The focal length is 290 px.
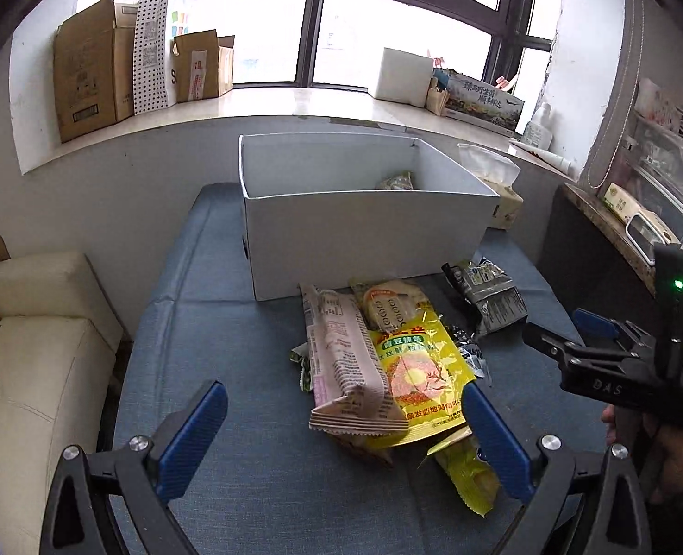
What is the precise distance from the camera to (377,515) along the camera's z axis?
15.2cm

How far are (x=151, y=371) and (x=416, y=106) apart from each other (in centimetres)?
92.8

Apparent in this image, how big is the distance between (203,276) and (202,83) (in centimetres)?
63.2

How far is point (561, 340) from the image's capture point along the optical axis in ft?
0.497

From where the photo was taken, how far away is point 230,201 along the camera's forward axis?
1.432 ft

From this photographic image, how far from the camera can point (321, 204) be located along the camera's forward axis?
23.4 cm

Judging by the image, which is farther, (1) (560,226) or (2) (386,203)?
(1) (560,226)

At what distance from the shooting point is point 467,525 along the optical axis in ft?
0.467

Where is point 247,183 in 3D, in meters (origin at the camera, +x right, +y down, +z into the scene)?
(-0.140, -0.142, 0.393)

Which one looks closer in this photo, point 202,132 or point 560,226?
point 202,132

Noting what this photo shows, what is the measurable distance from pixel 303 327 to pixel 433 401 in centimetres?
14.4

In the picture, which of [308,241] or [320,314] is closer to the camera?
[320,314]

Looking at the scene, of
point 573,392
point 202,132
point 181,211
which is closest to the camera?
point 573,392

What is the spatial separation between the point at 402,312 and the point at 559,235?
760mm

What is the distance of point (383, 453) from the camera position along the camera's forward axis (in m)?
0.177

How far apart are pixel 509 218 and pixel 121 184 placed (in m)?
0.772

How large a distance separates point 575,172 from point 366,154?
64.4 centimetres

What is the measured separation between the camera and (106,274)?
565 mm

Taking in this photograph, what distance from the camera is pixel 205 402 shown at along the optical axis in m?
0.087

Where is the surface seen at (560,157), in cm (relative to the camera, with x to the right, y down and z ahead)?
(60.6, -35.3, 57.0)

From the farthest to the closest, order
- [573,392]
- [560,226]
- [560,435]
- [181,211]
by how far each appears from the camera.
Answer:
[560,226] > [181,211] > [560,435] > [573,392]

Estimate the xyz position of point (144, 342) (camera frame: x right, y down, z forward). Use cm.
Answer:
(-19.9, 6.1, 23.0)

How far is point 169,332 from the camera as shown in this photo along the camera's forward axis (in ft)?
0.801
